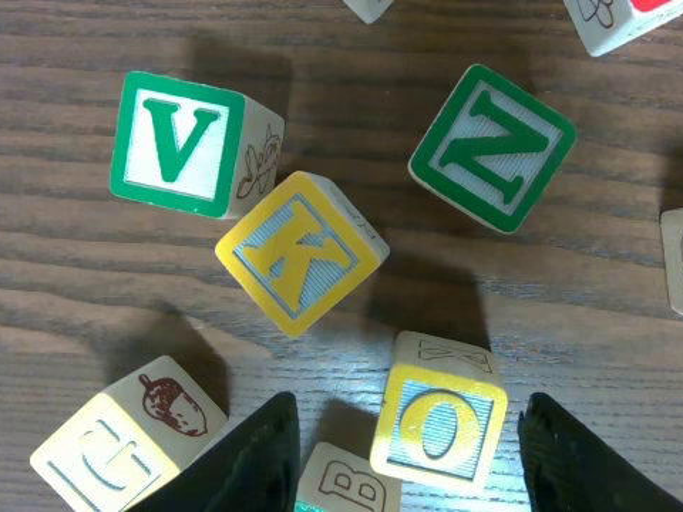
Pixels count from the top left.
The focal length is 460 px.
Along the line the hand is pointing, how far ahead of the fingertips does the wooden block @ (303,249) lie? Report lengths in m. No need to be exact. 0.03 m
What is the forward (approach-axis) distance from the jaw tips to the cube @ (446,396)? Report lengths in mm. 16 mm
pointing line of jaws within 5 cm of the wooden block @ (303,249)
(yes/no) Yes
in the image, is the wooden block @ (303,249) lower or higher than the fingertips Higher
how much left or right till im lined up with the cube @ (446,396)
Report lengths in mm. Right by 11 mm
